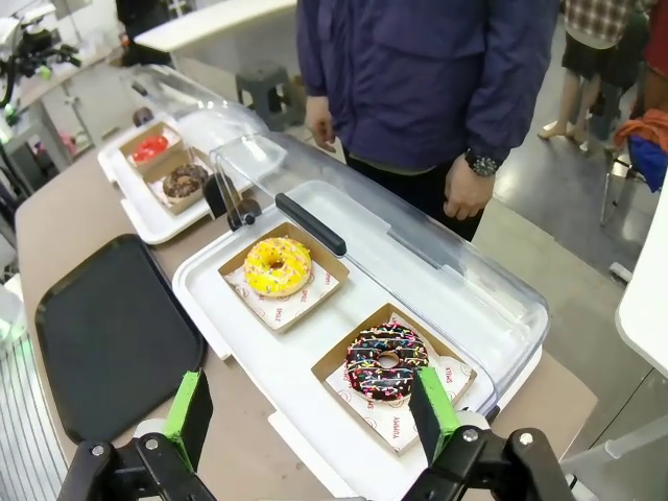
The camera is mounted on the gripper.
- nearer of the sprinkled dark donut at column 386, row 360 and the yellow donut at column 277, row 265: sprinkled dark donut
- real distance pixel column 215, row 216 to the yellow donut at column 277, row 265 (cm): 18.8
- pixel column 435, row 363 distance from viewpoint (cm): 41.6
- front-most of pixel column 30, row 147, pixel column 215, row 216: pixel column 215, row 216
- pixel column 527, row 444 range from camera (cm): 8.3
